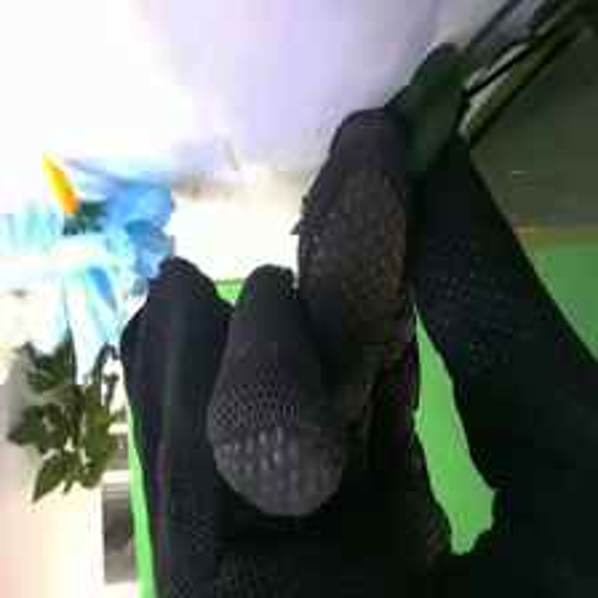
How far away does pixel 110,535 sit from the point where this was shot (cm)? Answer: 341.1 cm
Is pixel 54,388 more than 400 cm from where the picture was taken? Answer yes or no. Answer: No
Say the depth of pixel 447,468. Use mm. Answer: 1185 mm
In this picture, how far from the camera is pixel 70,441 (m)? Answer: 2.583 m
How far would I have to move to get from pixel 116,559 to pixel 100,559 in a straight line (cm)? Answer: 22.0 cm
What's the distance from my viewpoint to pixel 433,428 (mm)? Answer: 1196 mm
